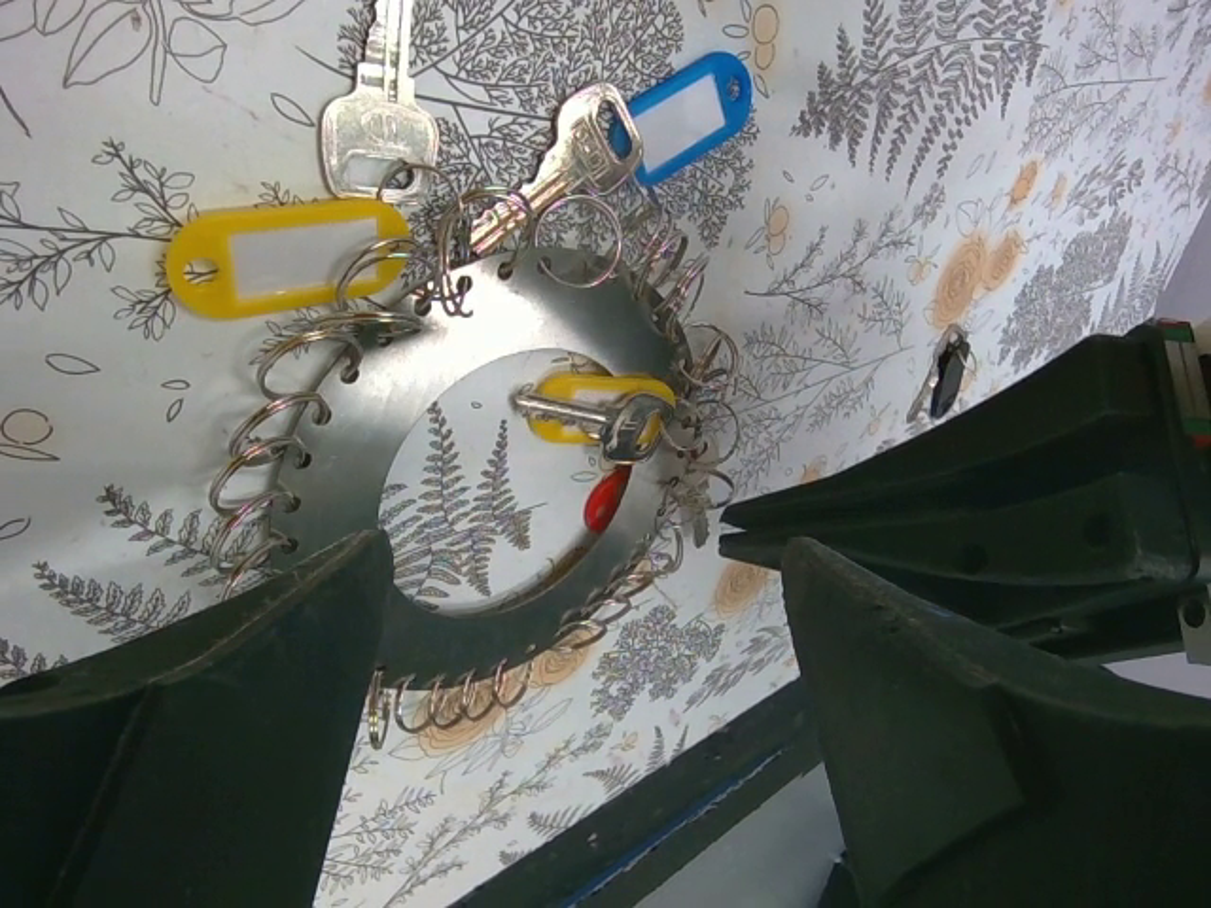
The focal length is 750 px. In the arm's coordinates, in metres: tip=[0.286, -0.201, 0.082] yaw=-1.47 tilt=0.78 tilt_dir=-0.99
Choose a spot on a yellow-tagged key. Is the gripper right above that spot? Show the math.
Yellow-tagged key: at (284, 256)
Going straight down, the gripper lands at: (421, 431)
Offset right in the image ≈ -0.026 m
Offset up in the image ≈ 0.050 m
Image right, in the arm's axes = (cos(yaw), sin(yaw)) = (cos(-1.47), sin(-1.47)) = (0.101, -0.995)
Image up, in the arm's axes = (-sin(yaw), cos(yaw)) = (0.995, 0.101)
Move = offset right × image right + offset up × image up = -0.026 × (0.101, -0.995) + 0.050 × (0.995, 0.101) = (0.047, 0.031) m
New position = tip + move = (0.286, -0.201) + (0.047, 0.031) = (0.333, -0.170) m
Length of the move = √(0.047² + 0.031²) = 0.056 m
Lined up (within 0.02 m)? 0.056 ≥ 0.02, so no
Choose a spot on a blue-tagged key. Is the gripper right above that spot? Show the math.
Blue-tagged key: at (691, 114)
Going straight down, the gripper lands at: (421, 431)
Offset right in the image ≈ 0.086 m
Offset up in the image ≈ 0.070 m
Image right, in the arm's axes = (cos(yaw), sin(yaw)) = (cos(-1.47), sin(-1.47)) = (0.101, -0.995)
Image up, in the arm's axes = (-sin(yaw), cos(yaw)) = (0.995, 0.101)
Move = offset right × image right + offset up × image up = 0.086 × (0.101, -0.995) + 0.070 × (0.995, 0.101) = (0.078, -0.078) m
New position = tip + move = (0.286, -0.201) + (0.078, -0.078) = (0.364, -0.279) m
Length of the move = √(0.078² + (-0.078)²) = 0.110 m
Lined up (within 0.02 m)? 0.110 ≥ 0.02, so no
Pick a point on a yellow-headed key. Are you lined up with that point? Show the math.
Yellow-headed key: at (596, 407)
Going straight down, the gripper lands at: (421, 431)
Offset right in the image ≈ 0.054 m
Offset up in the image ≈ -0.010 m, after correcting for the viewing angle (in raw pixels, the point is above the landing spot)
Image right, in the arm's axes = (cos(yaw), sin(yaw)) = (cos(-1.47), sin(-1.47)) = (0.101, -0.995)
Image up, in the arm's axes = (-sin(yaw), cos(yaw)) = (0.995, 0.101)
Move = offset right × image right + offset up × image up = 0.054 × (0.101, -0.995) + (-0.010) × (0.995, 0.101) = (-0.004, -0.055) m
New position = tip + move = (0.286, -0.201) + (-0.004, -0.055) = (0.282, -0.256) m
Length of the move = √((-0.004)² + (-0.055)²) = 0.055 m
Lined up (within 0.02 m)? 0.055 ≥ 0.02, so no
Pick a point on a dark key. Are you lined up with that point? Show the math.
Dark key: at (947, 369)
Going straight down, the gripper lands at: (421, 431)
Offset right in the image ≈ 0.284 m
Offset up in the image ≈ -0.061 m, after correcting for the viewing angle (in raw pixels, the point is above the landing spot)
Image right, in the arm's axes = (cos(yaw), sin(yaw)) = (cos(-1.47), sin(-1.47)) = (0.101, -0.995)
Image up, in the arm's axes = (-sin(yaw), cos(yaw)) = (0.995, 0.101)
Move = offset right × image right + offset up × image up = 0.284 × (0.101, -0.995) + (-0.061) × (0.995, 0.101) = (-0.032, -0.289) m
New position = tip + move = (0.286, -0.201) + (-0.032, -0.289) = (0.254, -0.490) m
Length of the move = √((-0.032)² + (-0.289)²) = 0.291 m
Lined up (within 0.02 m)? 0.291 ≥ 0.02, so no
